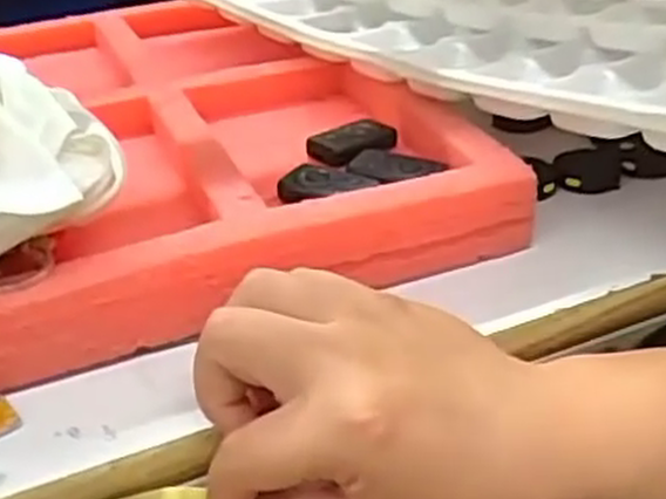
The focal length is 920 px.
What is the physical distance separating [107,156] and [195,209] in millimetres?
65

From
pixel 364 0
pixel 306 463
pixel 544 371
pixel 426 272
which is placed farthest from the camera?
pixel 364 0

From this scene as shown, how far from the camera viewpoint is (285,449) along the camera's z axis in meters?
0.28

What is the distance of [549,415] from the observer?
298 mm

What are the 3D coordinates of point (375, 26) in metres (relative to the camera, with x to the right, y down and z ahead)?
(0.024, -0.127, 0.524)

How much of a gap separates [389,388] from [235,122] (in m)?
0.25

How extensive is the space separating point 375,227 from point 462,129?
8.8 centimetres

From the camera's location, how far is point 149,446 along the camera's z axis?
308mm

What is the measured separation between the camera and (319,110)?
0.50 meters

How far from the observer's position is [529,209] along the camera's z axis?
0.39 meters

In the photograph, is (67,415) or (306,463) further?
(67,415)

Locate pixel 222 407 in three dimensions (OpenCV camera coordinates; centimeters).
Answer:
(-3.6, 5.2, 30.0)

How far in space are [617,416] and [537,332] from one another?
59mm

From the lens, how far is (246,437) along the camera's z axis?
287 millimetres

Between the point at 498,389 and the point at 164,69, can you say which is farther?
the point at 164,69

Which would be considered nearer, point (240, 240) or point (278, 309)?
point (278, 309)

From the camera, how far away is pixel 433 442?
0.922 ft

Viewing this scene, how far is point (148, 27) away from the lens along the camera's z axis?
2.026 ft

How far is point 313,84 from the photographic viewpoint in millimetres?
514

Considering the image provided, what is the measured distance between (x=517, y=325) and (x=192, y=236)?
0.13m

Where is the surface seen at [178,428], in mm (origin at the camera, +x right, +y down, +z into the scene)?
(-53, 62, 316)

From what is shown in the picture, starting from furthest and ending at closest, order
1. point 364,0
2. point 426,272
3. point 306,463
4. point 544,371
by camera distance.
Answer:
point 364,0
point 426,272
point 544,371
point 306,463
